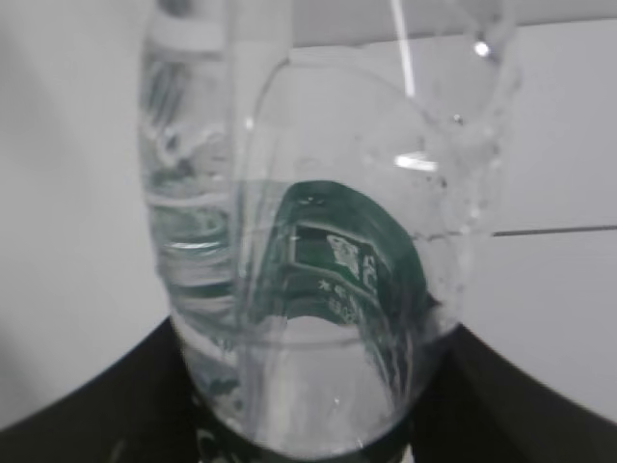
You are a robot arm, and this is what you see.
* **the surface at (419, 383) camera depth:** 9.7 cm
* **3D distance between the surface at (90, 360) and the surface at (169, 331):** 19.4 cm
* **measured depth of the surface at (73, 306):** 24.9 cm
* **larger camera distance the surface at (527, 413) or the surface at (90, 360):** the surface at (90, 360)
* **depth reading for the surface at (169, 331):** 9.3 cm
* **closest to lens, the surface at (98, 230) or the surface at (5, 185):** the surface at (5, 185)
